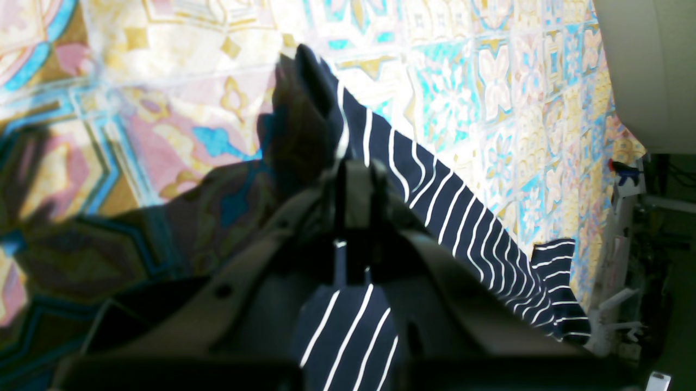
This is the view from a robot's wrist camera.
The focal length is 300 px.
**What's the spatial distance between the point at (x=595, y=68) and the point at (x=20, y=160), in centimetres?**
76.6

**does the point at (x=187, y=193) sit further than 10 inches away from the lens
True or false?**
False

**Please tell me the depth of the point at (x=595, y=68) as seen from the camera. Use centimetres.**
55.2

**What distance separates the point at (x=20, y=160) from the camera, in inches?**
3.7

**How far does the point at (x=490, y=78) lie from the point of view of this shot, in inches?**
11.6

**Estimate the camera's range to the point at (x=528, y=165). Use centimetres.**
38.0

